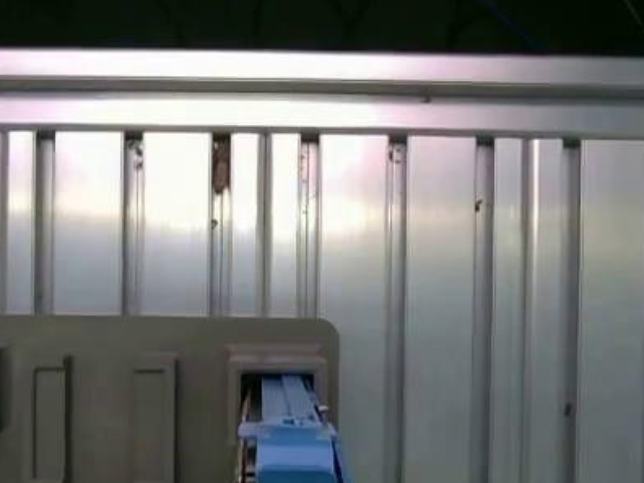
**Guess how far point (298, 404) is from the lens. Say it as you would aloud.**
One hundred ninety millimetres.

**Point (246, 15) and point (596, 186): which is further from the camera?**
Point (246, 15).

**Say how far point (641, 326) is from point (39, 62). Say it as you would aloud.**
Three hundred one millimetres.

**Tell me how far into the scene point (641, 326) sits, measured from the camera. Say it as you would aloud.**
Three hundred nine millimetres.

